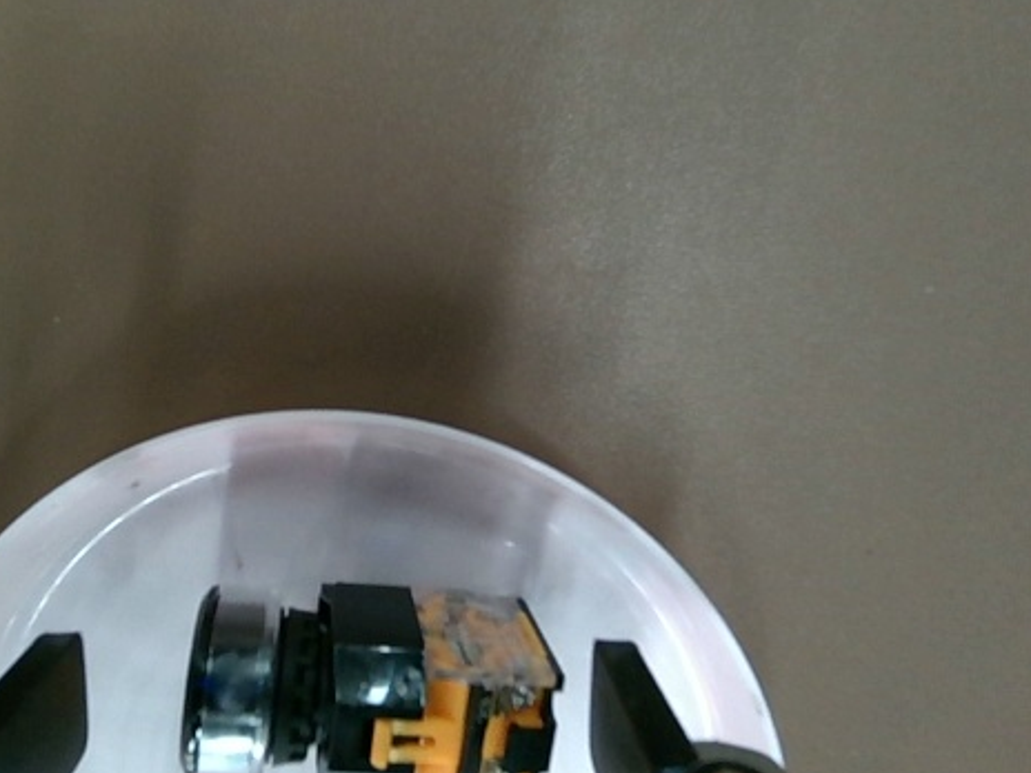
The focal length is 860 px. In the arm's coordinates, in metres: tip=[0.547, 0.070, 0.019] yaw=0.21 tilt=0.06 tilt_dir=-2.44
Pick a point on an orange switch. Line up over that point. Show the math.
Orange switch: at (398, 696)
Spot straight below the gripper: (346, 660)
Error right in the image ~ 0.011 m
Error up in the image ~ -0.002 m
Image right, in the arm's axes = (cos(yaw), sin(yaw)) = (cos(0.21), sin(0.21)) = (0.978, 0.208)
Image up, in the arm's axes = (-sin(yaw), cos(yaw)) = (-0.208, 0.978)
Move = error right * image right + error up * image up = 0.011 * (0.978, 0.208) + (-0.002) * (-0.208, 0.978) = (0.011, 0.000) m
Target = tip + move = (0.547, 0.070) + (0.011, 0.000) = (0.558, 0.070) m
Length of the move = sqrt(0.011**2 + 0.000**2) = 0.011 m
Already lined up (within 0.02 m)? 0.011 < 0.02, so yes
